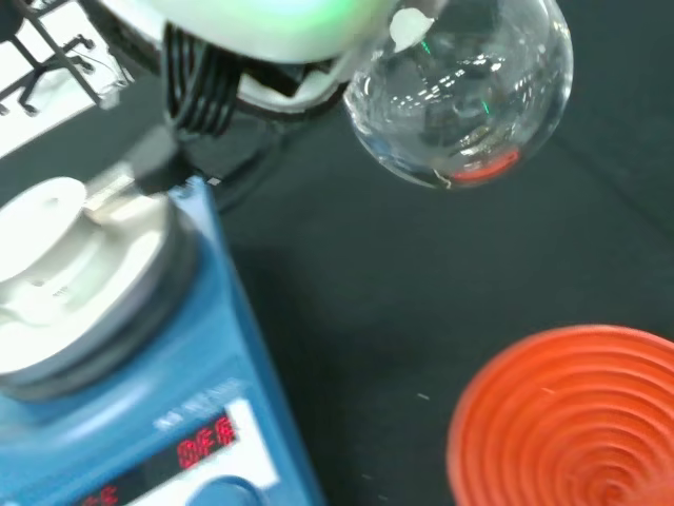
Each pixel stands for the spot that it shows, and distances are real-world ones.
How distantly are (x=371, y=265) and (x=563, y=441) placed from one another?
16.4 cm

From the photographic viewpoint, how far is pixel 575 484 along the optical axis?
0.257 m

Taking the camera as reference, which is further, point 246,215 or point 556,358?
point 246,215

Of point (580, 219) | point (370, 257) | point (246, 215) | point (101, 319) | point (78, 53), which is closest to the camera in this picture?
point (101, 319)

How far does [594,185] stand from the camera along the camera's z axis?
367 mm

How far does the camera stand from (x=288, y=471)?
271 millimetres

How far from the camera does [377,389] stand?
0.332 meters

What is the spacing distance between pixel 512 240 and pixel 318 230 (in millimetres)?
138

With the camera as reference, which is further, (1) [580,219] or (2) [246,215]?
(2) [246,215]

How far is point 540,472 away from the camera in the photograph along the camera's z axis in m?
0.265

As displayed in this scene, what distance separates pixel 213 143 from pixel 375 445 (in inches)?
14.63

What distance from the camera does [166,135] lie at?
1.124 ft

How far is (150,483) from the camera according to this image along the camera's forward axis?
28.6 cm

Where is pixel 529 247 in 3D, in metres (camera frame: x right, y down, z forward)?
(0.104, -0.004, 0.355)

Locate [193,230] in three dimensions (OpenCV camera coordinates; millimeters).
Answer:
(-84, -14, 369)

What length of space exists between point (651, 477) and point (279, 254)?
26.7 centimetres

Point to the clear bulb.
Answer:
[460,91]

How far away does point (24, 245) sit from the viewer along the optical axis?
13.12 inches
